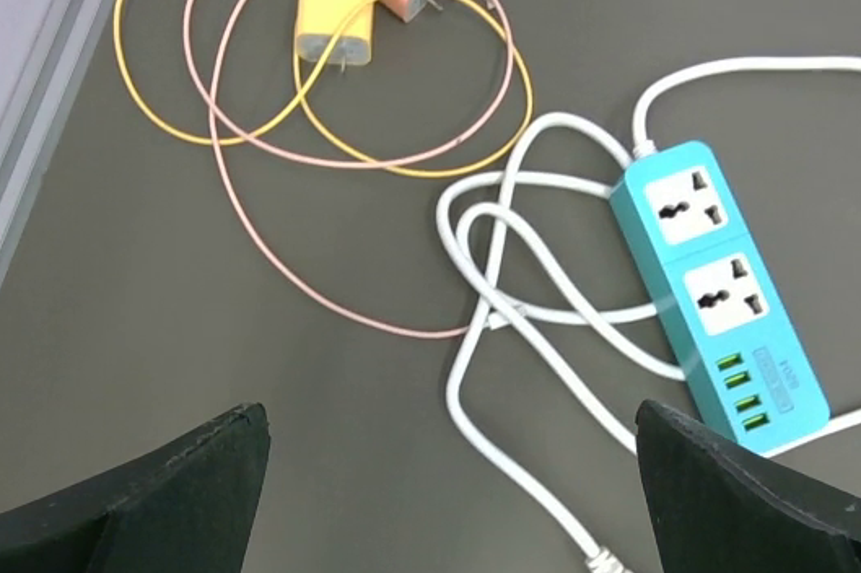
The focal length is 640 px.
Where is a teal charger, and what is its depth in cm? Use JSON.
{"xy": [754, 388], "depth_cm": 30.8}
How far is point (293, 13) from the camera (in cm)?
37.7
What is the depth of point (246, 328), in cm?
33.8
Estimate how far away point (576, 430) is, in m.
0.34
